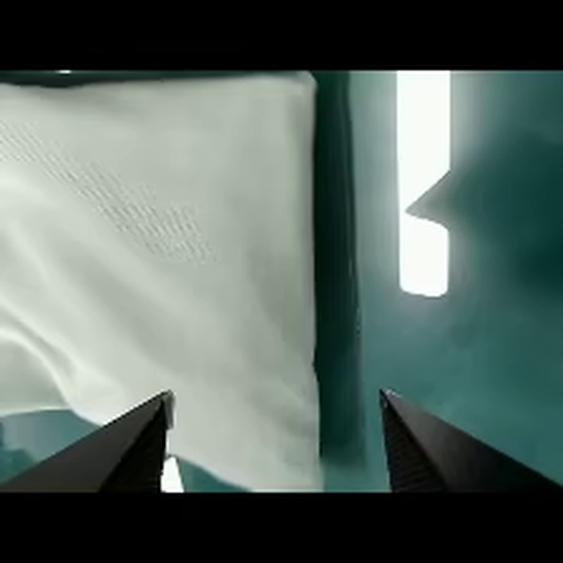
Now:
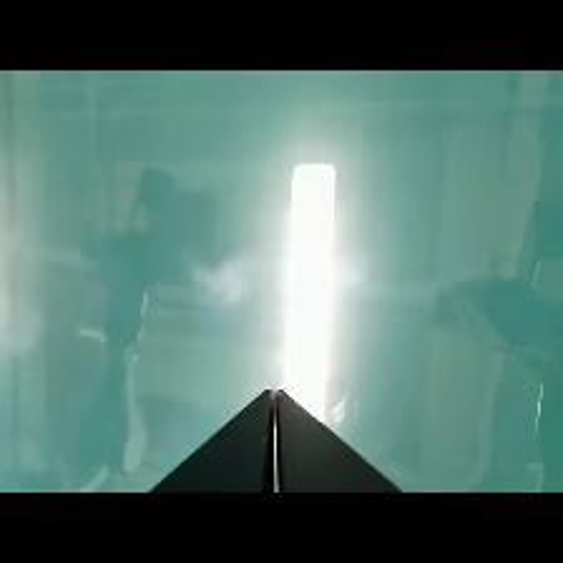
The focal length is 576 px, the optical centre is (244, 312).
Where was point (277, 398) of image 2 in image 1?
on the gripper
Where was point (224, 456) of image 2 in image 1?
on the gripper
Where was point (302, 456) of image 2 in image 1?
on the gripper
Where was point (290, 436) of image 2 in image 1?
on the gripper
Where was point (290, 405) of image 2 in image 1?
on the gripper
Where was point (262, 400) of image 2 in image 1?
on the gripper
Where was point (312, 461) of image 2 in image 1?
on the gripper
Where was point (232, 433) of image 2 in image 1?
on the gripper
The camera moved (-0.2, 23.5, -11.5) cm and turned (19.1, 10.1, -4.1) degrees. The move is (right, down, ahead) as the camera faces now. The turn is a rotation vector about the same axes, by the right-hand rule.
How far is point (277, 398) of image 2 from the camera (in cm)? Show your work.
In image 1: it moves with the camera, so can't triangulate
Depth by eye: about 19.1 cm
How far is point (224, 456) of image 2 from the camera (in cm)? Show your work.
In image 1: it moves with the camera, so can't triangulate
Depth by eye: about 14.4 cm
